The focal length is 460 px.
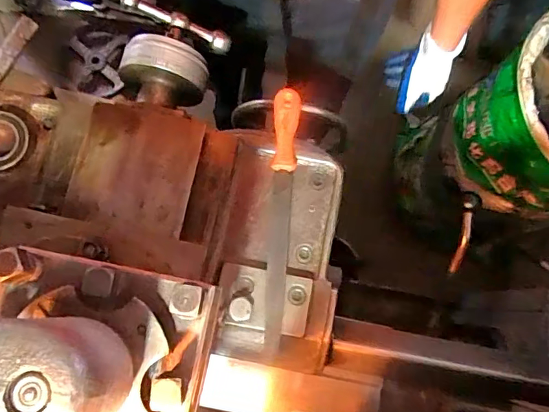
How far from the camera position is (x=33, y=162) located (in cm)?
50.8

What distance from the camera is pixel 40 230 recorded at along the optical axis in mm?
446

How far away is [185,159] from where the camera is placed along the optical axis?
48.9cm

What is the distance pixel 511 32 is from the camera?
4.966 ft

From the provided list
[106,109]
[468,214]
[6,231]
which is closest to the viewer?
[6,231]

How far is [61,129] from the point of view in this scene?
51.3 centimetres

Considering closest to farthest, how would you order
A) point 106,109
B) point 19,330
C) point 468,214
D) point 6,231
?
point 19,330, point 6,231, point 106,109, point 468,214

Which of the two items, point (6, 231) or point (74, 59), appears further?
point (74, 59)

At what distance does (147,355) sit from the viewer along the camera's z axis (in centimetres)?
27.7

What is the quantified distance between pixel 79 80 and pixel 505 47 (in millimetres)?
1404

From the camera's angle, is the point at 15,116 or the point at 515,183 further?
the point at 515,183

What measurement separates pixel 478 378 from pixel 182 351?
1.215ft

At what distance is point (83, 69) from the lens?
1.520m

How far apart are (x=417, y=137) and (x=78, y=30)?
45.11 inches

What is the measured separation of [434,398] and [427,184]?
2.605 ft

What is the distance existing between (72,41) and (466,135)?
1.241 m

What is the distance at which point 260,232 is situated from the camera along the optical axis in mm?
511

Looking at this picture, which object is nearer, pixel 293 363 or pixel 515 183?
pixel 293 363

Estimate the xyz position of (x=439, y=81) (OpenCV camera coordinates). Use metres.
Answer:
(0.249, -0.187, 0.698)

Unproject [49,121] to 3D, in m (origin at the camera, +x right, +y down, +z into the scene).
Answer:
(-0.253, -0.095, 0.520)

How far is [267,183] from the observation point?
1.702ft

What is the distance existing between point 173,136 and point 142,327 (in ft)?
0.862

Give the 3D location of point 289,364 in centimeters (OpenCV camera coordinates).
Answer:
(1.5, 16.1, 47.2)
